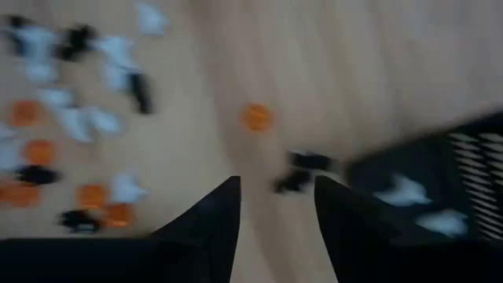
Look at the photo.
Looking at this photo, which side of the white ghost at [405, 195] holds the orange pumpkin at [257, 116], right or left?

Left.

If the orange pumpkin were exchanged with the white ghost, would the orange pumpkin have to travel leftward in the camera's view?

No.

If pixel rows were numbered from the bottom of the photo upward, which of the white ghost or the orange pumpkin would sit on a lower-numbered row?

The white ghost.

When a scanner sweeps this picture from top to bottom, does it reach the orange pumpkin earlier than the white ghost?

Yes.

